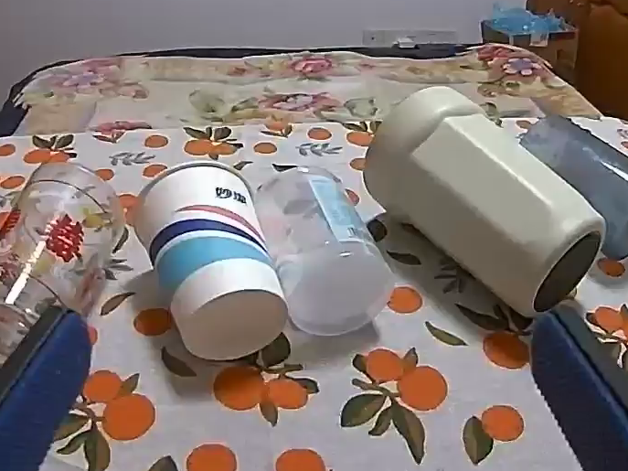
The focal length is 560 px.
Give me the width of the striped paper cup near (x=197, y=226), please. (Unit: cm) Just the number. 5.4
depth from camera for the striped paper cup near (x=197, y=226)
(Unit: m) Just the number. 0.260
